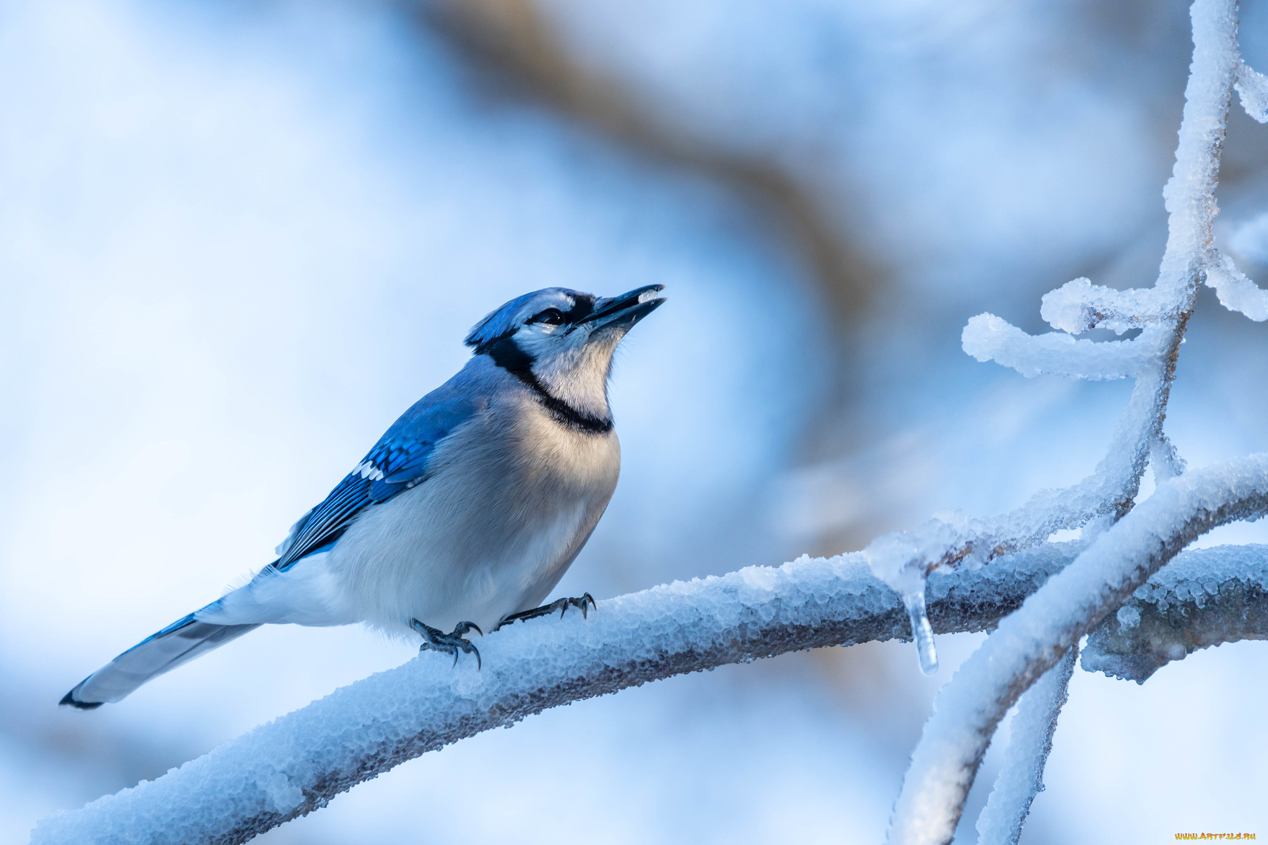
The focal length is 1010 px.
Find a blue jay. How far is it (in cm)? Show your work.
Location: (446, 498)
Edge pixels: (76, 706), (659, 301)
Size in pixels = √((659 − 76)² + (706 − 301)²) = 710 px
True size ≈ 25.0 cm
Distance = focal length × true size ÷ size in pixels = 1010 × 25.0 ÷ 710 = 35.6 cm
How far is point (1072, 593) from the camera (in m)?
0.18
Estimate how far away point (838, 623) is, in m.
0.23
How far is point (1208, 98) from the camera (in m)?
0.22
